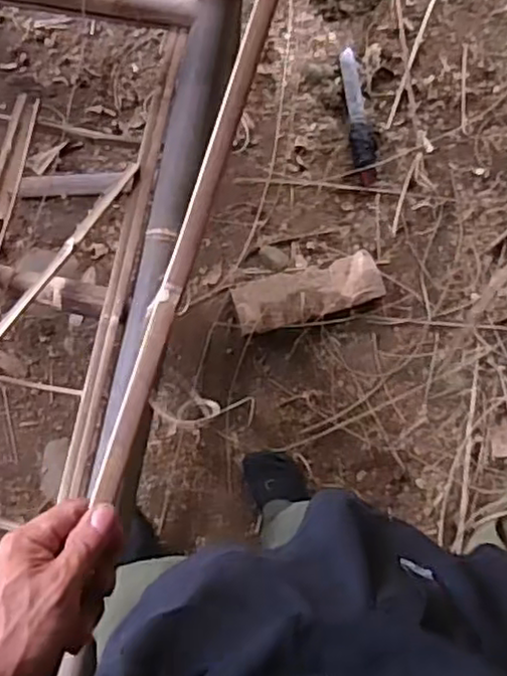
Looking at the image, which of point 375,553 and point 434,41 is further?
point 434,41

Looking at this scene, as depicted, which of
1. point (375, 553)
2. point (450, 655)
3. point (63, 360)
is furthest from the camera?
point (63, 360)

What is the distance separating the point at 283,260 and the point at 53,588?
1040mm

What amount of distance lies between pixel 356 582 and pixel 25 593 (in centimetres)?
22.2

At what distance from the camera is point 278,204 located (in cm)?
138.6

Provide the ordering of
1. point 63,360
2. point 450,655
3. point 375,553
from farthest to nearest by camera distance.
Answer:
point 63,360, point 375,553, point 450,655

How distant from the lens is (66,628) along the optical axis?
0.393 meters

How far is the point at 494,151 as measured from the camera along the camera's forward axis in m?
1.412

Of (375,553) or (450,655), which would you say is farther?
(375,553)

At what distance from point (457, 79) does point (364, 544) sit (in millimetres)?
1185

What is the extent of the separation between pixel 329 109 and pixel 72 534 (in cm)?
118.1

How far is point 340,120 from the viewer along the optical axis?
1401 millimetres

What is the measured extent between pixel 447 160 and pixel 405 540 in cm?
102.4

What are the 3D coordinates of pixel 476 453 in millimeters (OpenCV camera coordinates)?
(405, 206, 1340)

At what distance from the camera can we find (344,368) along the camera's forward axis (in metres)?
1.355

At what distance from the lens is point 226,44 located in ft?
3.462

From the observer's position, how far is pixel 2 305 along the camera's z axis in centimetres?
101.6

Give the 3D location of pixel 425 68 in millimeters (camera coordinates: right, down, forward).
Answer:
(353, -568, 1425)

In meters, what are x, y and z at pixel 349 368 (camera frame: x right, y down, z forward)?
(0.180, 0.053, 1.359)

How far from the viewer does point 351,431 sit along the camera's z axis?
1.351m

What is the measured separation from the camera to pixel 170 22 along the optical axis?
1.102 m

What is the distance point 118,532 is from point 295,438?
91.8 centimetres
